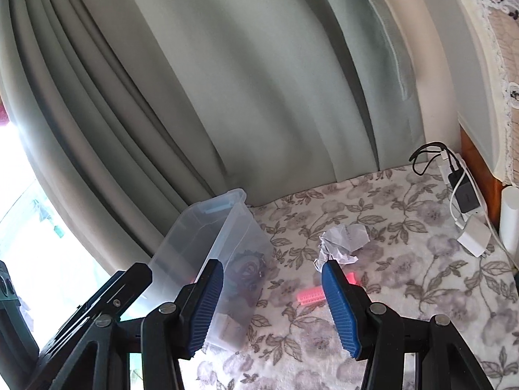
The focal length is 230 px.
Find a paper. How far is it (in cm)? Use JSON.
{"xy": [339, 240], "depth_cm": 34.3}
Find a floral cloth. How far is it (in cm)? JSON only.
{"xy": [291, 374], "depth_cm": 27.3}
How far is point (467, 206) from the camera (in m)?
0.270
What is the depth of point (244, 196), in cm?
42.8
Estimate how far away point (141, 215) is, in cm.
44.9
